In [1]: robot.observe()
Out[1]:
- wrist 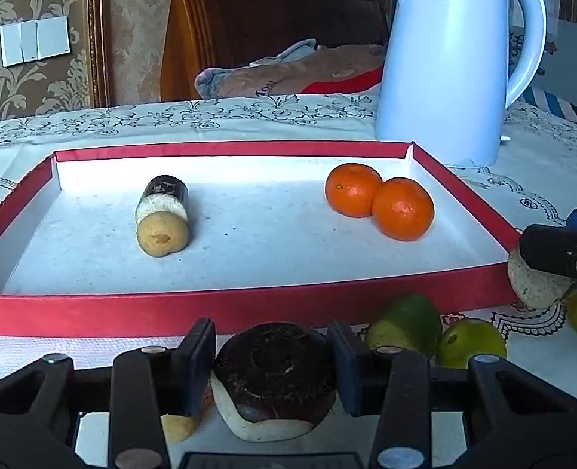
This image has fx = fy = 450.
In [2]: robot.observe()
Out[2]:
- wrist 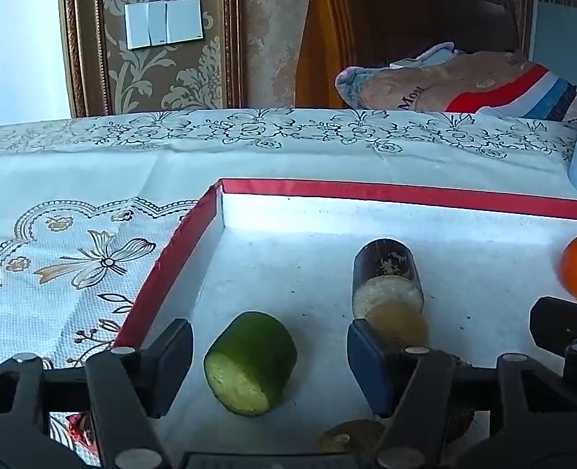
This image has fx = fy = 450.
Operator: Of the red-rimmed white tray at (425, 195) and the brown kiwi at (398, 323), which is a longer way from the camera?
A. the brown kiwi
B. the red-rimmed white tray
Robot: B
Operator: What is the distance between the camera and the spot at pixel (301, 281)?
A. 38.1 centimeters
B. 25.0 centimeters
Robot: B
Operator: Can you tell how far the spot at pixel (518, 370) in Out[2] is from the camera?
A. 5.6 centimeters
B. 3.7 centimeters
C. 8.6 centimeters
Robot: C
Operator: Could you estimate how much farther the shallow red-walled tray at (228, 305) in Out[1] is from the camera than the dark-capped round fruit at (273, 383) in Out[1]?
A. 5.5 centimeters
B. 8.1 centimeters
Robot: B
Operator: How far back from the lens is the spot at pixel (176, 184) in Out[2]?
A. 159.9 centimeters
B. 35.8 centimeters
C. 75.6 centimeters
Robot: B
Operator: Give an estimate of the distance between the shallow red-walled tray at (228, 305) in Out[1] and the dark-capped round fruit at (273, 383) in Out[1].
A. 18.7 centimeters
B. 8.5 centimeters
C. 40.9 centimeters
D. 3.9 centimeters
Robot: B
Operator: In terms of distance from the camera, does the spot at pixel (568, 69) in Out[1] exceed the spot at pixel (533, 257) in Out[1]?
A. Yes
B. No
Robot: A
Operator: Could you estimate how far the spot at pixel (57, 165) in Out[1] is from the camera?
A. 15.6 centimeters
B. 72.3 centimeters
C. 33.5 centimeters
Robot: C
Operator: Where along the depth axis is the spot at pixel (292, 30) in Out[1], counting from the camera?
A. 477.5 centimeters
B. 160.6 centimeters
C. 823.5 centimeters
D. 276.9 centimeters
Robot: B
